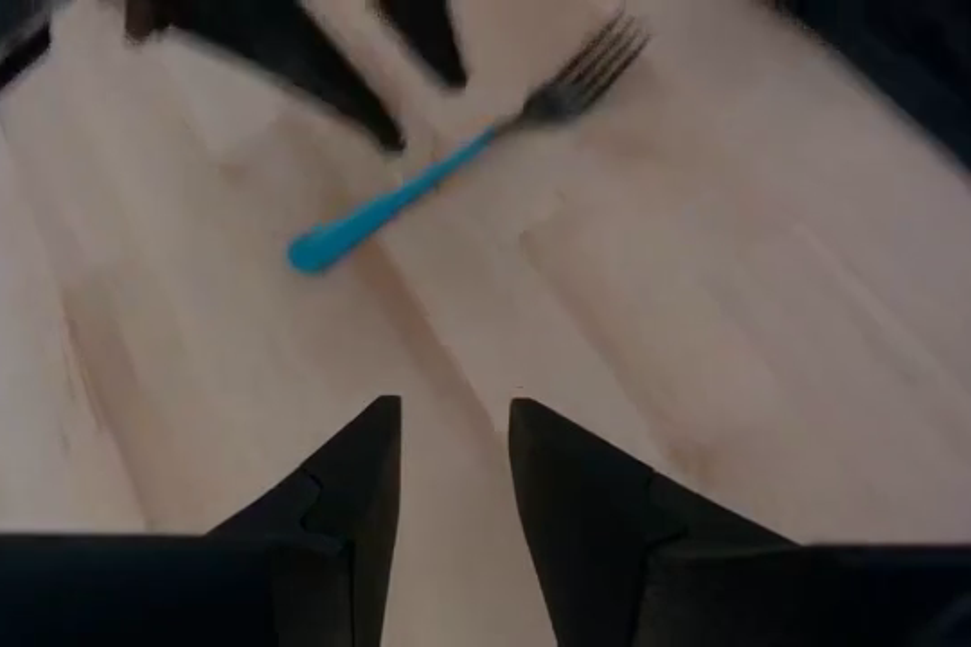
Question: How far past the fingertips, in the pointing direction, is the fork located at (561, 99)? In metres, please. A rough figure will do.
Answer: 0.17 metres in the pointing direction.

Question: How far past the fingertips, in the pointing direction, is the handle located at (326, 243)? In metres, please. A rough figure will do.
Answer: 0.15 metres in the pointing direction.

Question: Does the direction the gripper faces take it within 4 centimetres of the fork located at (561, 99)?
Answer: Nope.

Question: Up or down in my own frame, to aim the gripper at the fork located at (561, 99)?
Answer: The gripper should go up.

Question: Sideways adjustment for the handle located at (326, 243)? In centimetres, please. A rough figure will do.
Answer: Maybe 5 centimetres left.

